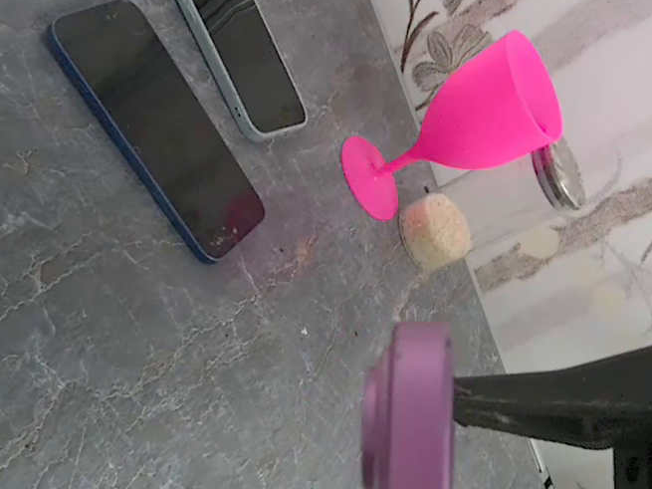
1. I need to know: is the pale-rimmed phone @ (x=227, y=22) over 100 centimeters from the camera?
No
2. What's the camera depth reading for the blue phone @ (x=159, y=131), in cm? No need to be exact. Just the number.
42
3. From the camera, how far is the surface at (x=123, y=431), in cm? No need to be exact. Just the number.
33
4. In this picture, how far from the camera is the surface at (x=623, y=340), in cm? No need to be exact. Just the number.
68
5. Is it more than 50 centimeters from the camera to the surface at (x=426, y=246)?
Yes
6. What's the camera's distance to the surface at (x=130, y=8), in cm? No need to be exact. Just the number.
43
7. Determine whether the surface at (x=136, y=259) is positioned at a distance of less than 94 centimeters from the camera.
Yes
